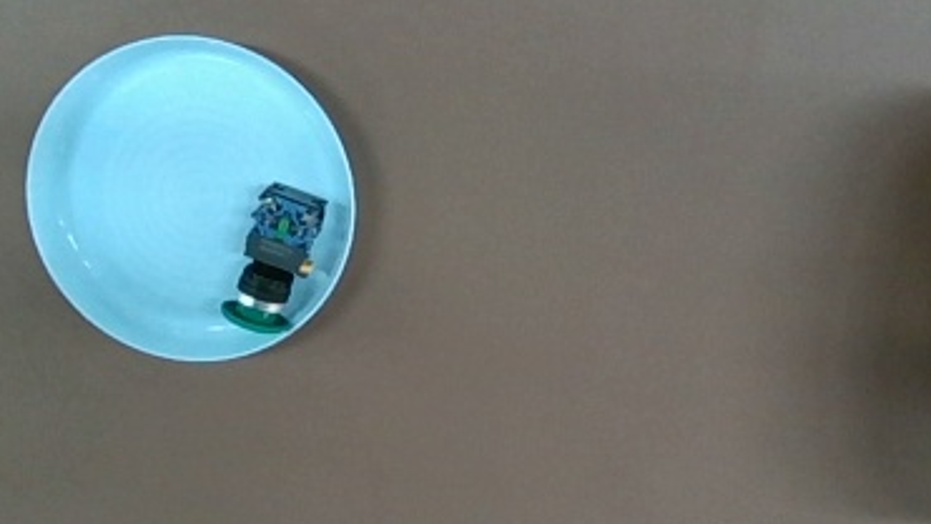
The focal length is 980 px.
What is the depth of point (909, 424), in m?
0.562
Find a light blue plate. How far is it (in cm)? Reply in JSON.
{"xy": [159, 144], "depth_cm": 54.5}
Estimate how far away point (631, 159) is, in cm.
54.0
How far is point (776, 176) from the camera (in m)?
0.539
